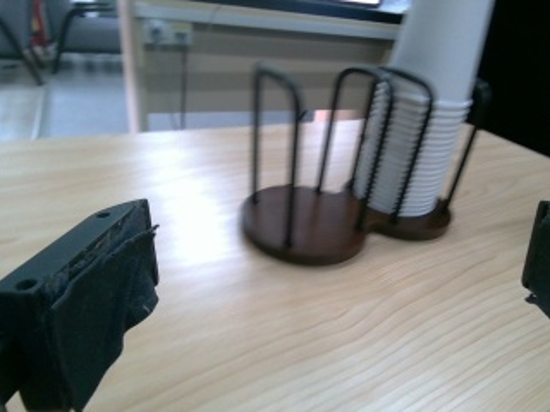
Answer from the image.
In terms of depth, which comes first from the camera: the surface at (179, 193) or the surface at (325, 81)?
the surface at (179, 193)

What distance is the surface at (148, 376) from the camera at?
0.190 metres

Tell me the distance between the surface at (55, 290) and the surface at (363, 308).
0.211 metres

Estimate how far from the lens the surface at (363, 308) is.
0.242 metres

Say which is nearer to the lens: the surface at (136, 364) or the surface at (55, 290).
the surface at (55, 290)

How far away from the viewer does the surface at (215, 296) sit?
0.242 metres

